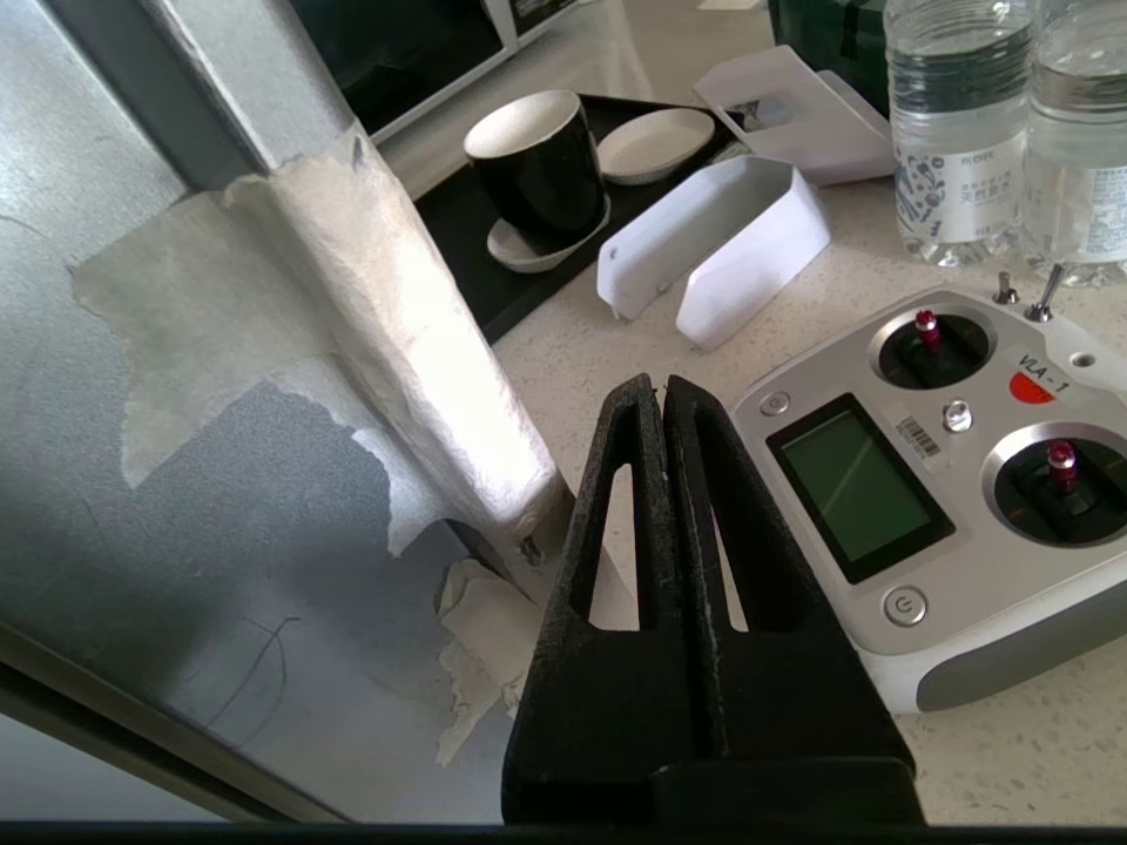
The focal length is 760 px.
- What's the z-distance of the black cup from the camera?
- 53 cm
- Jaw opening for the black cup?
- 9 cm
